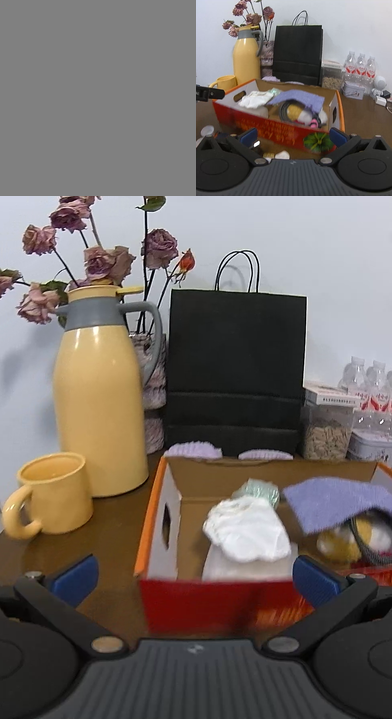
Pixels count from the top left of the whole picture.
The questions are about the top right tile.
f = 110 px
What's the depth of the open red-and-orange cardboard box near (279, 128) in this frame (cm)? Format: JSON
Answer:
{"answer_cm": 20.5}
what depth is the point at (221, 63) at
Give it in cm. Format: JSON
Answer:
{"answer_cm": 86.5}
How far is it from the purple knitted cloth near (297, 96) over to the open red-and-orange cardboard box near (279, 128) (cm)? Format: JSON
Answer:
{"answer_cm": 9.8}
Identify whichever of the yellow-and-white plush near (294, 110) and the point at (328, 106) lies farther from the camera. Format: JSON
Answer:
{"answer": "point at (328, 106)"}
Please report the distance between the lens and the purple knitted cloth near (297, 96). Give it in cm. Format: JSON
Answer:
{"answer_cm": 27.4}
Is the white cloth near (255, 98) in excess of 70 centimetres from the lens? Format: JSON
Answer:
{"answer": false}
